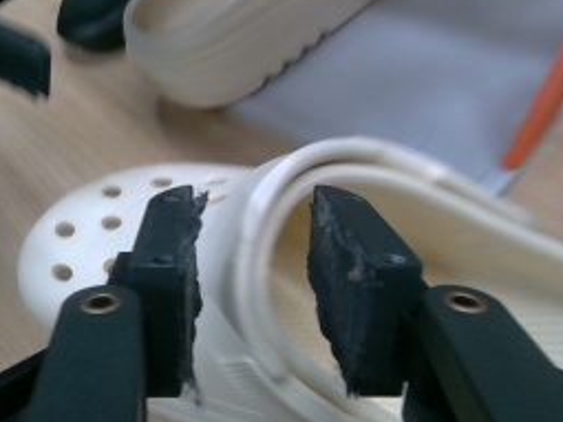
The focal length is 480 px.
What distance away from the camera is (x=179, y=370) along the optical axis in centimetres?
7.6

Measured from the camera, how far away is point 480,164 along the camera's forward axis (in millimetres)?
226

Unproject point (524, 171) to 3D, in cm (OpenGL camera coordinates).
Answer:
(10.9, 1.8, -23.4)

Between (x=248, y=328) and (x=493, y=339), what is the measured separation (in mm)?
78

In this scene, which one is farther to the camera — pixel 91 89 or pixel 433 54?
pixel 91 89

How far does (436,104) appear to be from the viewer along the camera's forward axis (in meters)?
0.252

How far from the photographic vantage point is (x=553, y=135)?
9.52 inches

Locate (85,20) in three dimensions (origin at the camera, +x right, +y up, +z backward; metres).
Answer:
(-0.148, 0.143, -0.341)

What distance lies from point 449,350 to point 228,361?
8.9cm

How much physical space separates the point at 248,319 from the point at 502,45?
8.51 inches

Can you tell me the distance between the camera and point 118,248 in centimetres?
17.2

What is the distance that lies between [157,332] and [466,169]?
0.186m

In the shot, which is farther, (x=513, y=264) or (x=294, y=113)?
(x=294, y=113)

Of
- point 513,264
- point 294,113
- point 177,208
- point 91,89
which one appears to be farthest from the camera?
point 91,89

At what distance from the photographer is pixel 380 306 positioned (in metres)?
0.076

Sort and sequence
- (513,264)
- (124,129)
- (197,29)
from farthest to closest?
(124,129), (197,29), (513,264)

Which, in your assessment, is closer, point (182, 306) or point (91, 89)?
point (182, 306)

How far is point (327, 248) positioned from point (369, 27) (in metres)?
0.237

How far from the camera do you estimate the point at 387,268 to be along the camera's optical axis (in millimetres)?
75

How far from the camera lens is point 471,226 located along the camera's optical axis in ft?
0.635

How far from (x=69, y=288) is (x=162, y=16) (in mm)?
183

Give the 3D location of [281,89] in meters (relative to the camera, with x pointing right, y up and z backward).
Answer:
(-0.001, 0.071, -0.282)

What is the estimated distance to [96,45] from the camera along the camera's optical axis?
0.345 meters
